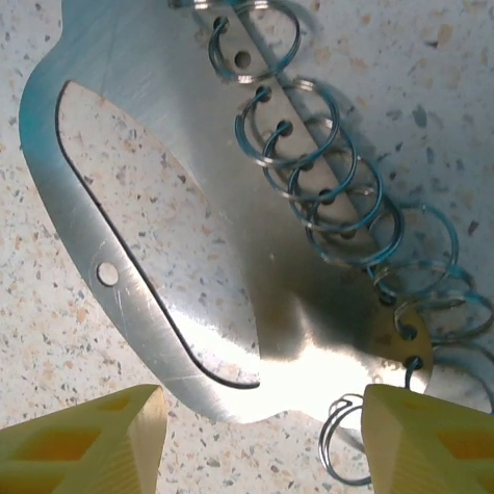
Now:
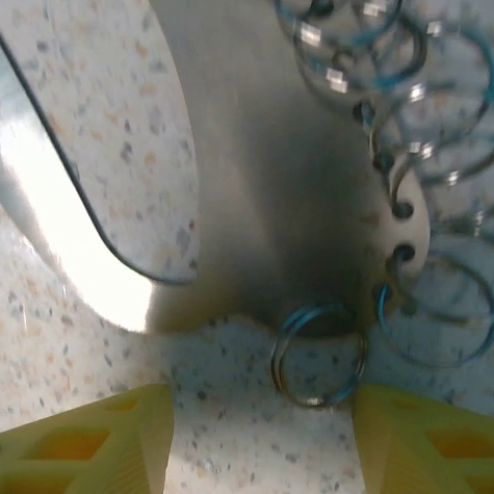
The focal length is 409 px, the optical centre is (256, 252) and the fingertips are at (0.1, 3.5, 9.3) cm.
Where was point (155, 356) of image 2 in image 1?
[237, 439]
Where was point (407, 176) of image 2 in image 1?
[407, 308]
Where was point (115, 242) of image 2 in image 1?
[201, 360]
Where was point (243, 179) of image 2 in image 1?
[286, 313]
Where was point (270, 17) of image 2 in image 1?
[289, 210]
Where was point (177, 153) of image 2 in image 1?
[238, 297]
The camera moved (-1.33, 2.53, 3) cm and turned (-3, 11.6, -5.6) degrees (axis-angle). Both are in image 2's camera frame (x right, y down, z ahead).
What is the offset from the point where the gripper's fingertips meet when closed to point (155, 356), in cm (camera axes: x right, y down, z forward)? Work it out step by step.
Same point in image 1: (237, 439)
Lens distortion: small
With the camera's turn undone = (237, 439) rotated by (3, -11.6, 5.6) degrees = (136, 413)
Shift in y = 413 - 356 = 57 px
Pixels from centre = 413 - 252 = 161 px
Depth = (focal length * move down - pixels from centre * move ahead) / shift = (409 * 2.53 - 161 * 3) / 57 = (1034.77 - 483) / 57 = 551.77 / 57 = 9.7 cm
Right of the camera = (x - centre x) * depth / focal length = (155 - 256) * 9.7 / 409 = -2.4 cm
Down from the camera = (y - centre y) * depth / focal length = (356 - 252) * 9.7 / 409 = 2.5 cm
From the fingertips = (right, down, depth) - fingertips = (-2.4, 2.5, 9.7) - (0.1, 3.5, 9.3) = (-2.5, -1.0, 0.4) cm
Would the fingertips close on that exact spot? maybe
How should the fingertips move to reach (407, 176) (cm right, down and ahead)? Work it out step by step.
Same point in image 1: (407, 308)
Lens distortion: small
With the camera's turn undone = (407, 308) rotated by (3, -11.6, 5.6) degrees = (313, 294)
Shift in y = 294 - 176 = 118 px
Pixels from centre = 294 - 252 = 42 px
Depth = (focal length * move down - pixels from centre * move ahead) / shift = (409 * 2.53 - 42 * 3) / 118 = (1034.77 - 126) / 118 = 908.77 / 118 = 7.7 cm
Right of the camera = (x - centre x) * depth / focal length = (407 - 256) * 7.7 / 409 = 2.8 cm
Down from the camera = (y - centre y) * depth / focal length = (176 - 252) * 7.7 / 409 = -1.4 cm
From the fingertips = (right, down, depth) - fingertips = (2.8, -1.4, 7.7) - (0.1, 3.5, 9.3) = (2.7, -4.9, -1.6) cm
Would the fingertips close on that exact spot? no
